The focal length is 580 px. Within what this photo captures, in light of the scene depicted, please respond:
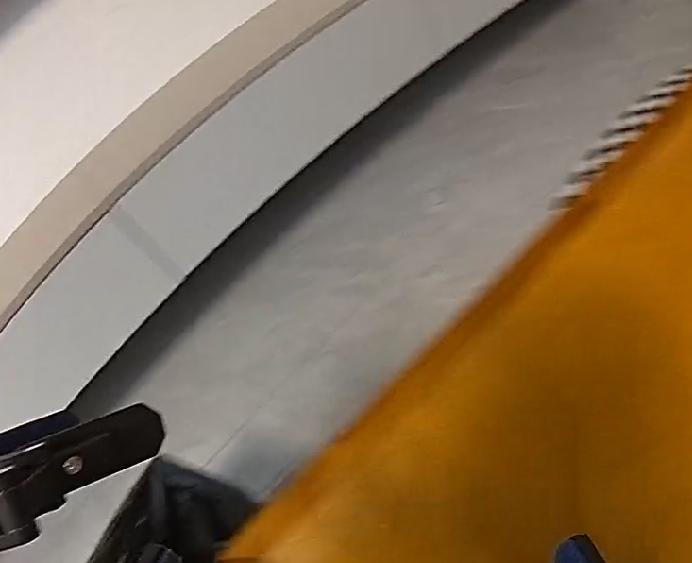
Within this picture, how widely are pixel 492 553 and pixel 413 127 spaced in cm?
113.1

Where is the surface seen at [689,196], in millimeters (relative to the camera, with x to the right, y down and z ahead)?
(164, -49, 247)

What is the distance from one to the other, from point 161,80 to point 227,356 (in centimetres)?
55.5

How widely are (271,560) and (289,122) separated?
826 mm

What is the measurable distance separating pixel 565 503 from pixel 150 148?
0.81 meters

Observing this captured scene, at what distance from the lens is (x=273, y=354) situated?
96.0cm

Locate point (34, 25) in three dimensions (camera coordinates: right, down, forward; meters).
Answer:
(-0.546, -0.486, 0.868)

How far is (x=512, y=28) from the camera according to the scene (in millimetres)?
1365

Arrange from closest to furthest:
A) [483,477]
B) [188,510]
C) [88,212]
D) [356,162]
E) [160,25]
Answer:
1. [483,477]
2. [188,510]
3. [88,212]
4. [160,25]
5. [356,162]

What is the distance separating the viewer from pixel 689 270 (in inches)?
8.74

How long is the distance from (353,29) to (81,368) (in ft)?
2.38

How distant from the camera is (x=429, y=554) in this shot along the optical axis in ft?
0.64

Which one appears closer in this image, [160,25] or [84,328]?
[84,328]

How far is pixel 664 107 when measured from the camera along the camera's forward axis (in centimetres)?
29.8

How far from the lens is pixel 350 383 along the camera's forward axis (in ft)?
2.77

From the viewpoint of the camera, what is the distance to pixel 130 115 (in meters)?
1.04

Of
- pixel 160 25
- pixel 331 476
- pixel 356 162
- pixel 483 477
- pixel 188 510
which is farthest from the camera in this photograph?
pixel 356 162

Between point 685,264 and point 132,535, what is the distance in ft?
2.13

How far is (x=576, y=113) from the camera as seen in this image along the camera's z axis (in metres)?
1.03

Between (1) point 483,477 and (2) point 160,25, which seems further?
(2) point 160,25

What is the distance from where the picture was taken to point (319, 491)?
0.766 ft

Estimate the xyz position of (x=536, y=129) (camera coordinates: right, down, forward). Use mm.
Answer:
(356, -301, 1050)

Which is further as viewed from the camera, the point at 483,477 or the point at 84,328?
the point at 84,328
